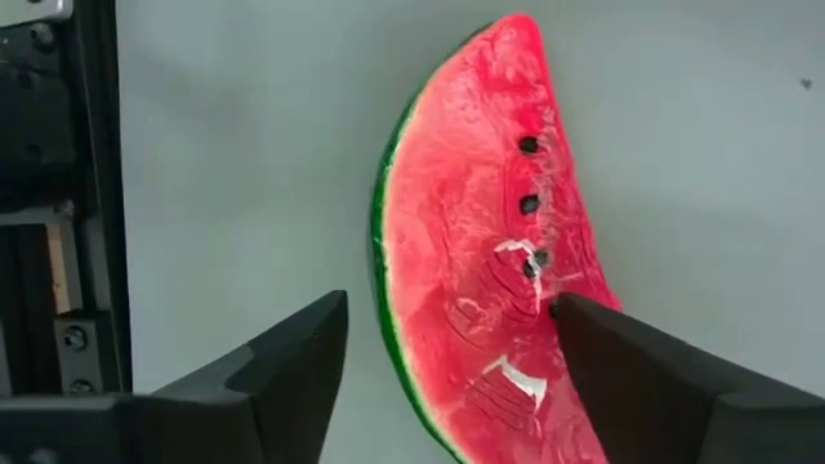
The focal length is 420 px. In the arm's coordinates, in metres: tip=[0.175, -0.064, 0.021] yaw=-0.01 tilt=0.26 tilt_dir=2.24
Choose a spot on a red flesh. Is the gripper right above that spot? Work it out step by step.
Red flesh: pixel (496, 309)
Spot straight below the gripper: (454, 308)
Offset right in the image ≈ 0.011 m
Offset up in the image ≈ 0.002 m
Image right, in the arm's axes = (cos(yaw), sin(yaw)) = (cos(-0.01), sin(-0.01)) = (1.000, -0.010)
Image up, in the arm's axes = (-sin(yaw), cos(yaw)) = (0.010, 1.000)
Move = offset right × image right + offset up × image up = 0.011 × (1.000, -0.010) + 0.002 × (0.010, 1.000) = (0.011, 0.002) m
Target = tip + move = (0.175, -0.064) + (0.011, 0.002) = (0.186, -0.062) m
Length of the move = √(0.011² + 0.002²) = 0.011 m
Lined up (within 0.02 m)? 0.011 < 0.02, so yes
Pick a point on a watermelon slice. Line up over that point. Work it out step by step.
Watermelon slice: pixel (477, 245)
Spot straight below the gripper: (454, 308)
Offset right in the image ≈ 0.006 m
Offset up in the image ≈ 0.018 m
Image right, in the arm's axes = (cos(yaw), sin(yaw)) = (cos(-0.01), sin(-0.01)) = (1.000, -0.010)
Image up, in the arm's axes = (-sin(yaw), cos(yaw)) = (0.010, 1.000)
Move = offset right × image right + offset up × image up = 0.006 × (1.000, -0.010) + 0.018 × (0.010, 1.000) = (0.006, 0.018) m
Target = tip + move = (0.175, -0.064) + (0.006, 0.018) = (0.181, -0.046) m
Length of the move = √(0.006² + 0.018²) = 0.019 m
Lined up to begin with (within 0.02 m)? 0.019 < 0.02, so yes
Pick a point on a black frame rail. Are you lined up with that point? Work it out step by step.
Black frame rail: pixel (58, 193)
Spot straight below the gripper: (454, 308)
Offset right in the image ≈ -0.138 m
Offset up in the image ≈ 0.029 m
Image right, in the arm's axes = (cos(yaw), sin(yaw)) = (cos(-0.01), sin(-0.01)) = (1.000, -0.010)
Image up, in the arm's axes = (-sin(yaw), cos(yaw)) = (0.010, 1.000)
Move = offset right × image right + offset up × image up = -0.138 × (1.000, -0.010) + 0.029 × (0.010, 1.000) = (-0.138, 0.030) m
Target = tip + move = (0.175, -0.064) + (-0.138, 0.030) = (0.037, -0.034) m
Length of the move = √((-0.138)² + 0.030²) = 0.141 m
Lined up (within 0.02 m)? 0.141 ≥ 0.02, so no
